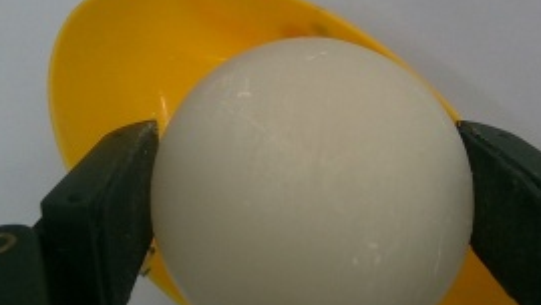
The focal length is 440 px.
The yellow bowl at [137, 51] is it farther from camera than the surface at [266, 303]? Answer yes or no.
Yes
Find the cream ball. Give the pixel, then the depth in centimeters.
[312, 195], 8 centimetres
